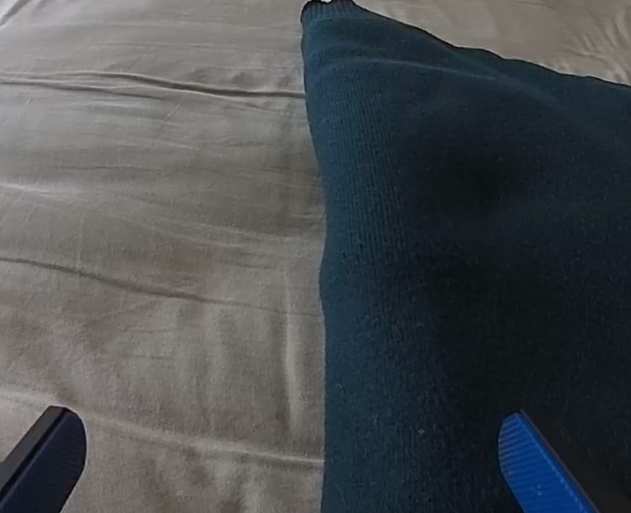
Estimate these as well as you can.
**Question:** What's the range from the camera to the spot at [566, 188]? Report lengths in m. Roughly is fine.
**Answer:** 0.16m.

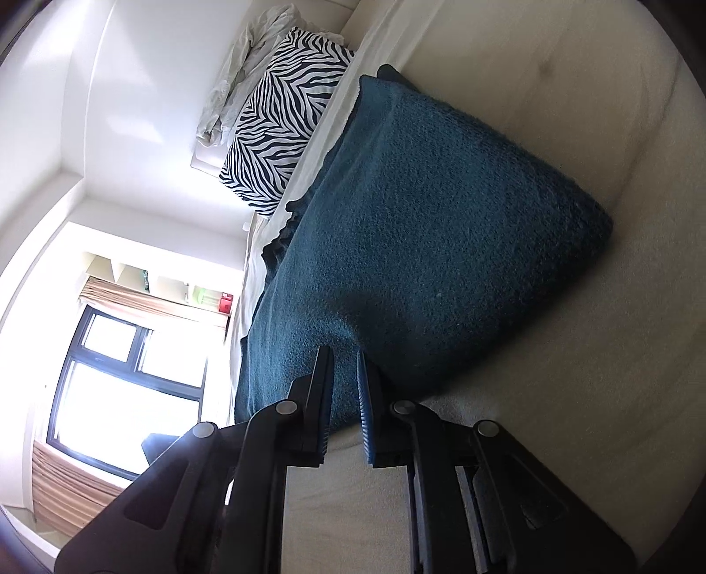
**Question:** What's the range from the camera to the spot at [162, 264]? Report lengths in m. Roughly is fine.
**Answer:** 2.11m.

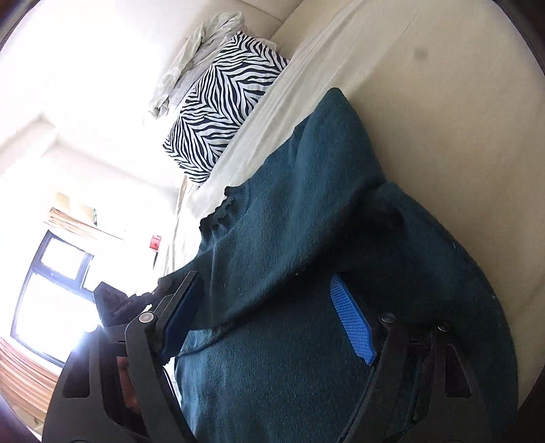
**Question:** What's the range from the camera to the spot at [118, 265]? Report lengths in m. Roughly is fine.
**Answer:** 2.33m.

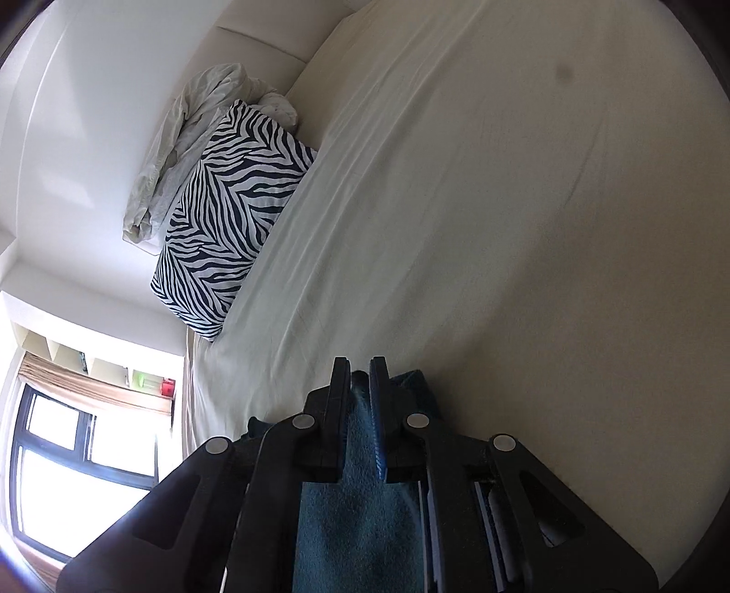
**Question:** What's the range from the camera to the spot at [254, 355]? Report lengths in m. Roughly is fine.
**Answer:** 0.40m.

